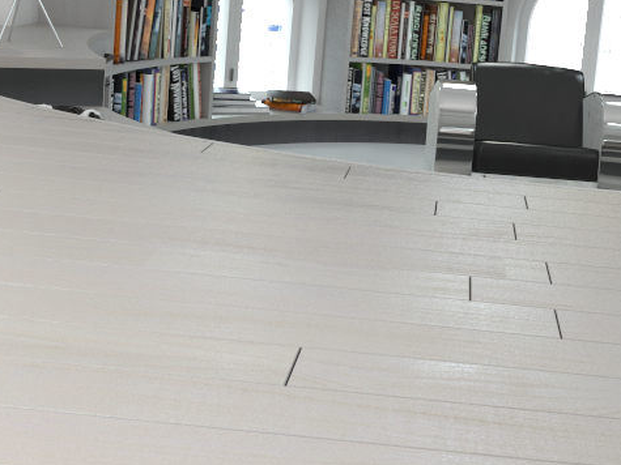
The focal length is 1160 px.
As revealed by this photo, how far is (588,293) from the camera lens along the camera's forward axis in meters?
1.81

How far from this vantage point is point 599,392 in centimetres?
142

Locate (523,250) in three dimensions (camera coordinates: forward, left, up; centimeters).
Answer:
(204, -38, -3)

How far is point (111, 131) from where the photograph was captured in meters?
2.86

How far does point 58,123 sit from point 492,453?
1.93m

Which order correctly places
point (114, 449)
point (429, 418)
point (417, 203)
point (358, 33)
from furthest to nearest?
point (358, 33) > point (417, 203) > point (429, 418) > point (114, 449)

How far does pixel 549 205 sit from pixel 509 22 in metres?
4.91

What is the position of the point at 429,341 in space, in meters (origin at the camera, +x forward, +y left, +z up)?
(1.56, -0.16, -0.14)

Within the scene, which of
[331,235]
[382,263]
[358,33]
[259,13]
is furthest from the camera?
[259,13]

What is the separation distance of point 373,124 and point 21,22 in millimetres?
2382

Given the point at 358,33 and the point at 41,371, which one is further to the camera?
the point at 358,33

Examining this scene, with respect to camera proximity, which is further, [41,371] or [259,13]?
[259,13]

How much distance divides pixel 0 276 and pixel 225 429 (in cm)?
59

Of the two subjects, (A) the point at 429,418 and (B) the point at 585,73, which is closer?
(A) the point at 429,418

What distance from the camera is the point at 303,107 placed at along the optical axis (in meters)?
6.68

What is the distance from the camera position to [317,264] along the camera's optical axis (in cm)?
187

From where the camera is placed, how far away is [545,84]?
5055 mm

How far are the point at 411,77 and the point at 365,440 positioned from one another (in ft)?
18.9

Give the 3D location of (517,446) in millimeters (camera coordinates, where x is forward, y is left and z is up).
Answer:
(1256, -222, -228)

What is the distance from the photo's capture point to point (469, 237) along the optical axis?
6.90 feet

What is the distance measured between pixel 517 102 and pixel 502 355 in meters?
3.64

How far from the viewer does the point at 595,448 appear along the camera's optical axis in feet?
4.13

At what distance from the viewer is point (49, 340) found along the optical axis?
148 centimetres
